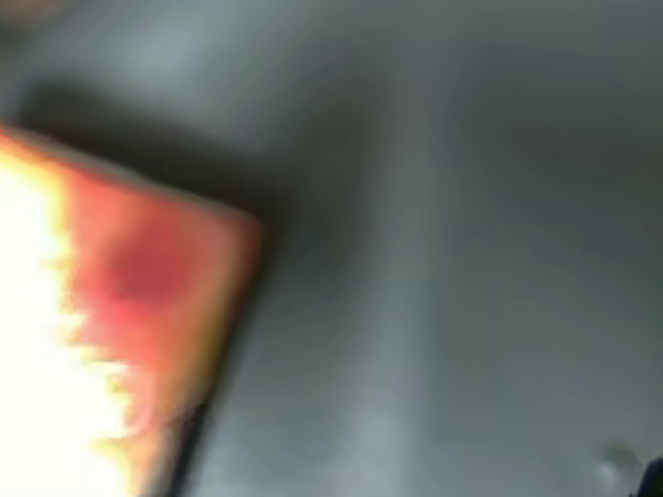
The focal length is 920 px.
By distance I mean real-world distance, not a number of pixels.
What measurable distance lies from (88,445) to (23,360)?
16 mm

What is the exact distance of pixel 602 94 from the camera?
5.93 inches

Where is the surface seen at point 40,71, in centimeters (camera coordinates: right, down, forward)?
(-5.3, -3.2, 15.8)

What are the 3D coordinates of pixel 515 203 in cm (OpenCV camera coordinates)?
(2.9, -0.7, 15.3)

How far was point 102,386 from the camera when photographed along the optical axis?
13.7 centimetres

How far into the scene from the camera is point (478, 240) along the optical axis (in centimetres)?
15.4

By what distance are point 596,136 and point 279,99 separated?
0.05 m

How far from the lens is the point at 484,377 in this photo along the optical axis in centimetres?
15.6

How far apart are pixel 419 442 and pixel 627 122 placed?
61 mm

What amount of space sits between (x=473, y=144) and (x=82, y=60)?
0.07m

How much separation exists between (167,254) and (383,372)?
0.04 meters

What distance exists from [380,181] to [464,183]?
0.01m

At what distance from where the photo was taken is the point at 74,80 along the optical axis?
159 mm

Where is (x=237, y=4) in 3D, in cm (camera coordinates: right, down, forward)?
(-1.6, -4.2, 15.5)

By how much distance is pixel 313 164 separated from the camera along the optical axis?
6.15 inches

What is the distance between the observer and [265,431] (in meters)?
0.16

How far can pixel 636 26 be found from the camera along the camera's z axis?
0.490ft

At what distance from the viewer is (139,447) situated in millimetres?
138

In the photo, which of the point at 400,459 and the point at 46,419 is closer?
the point at 46,419

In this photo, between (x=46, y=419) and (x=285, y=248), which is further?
(x=285, y=248)
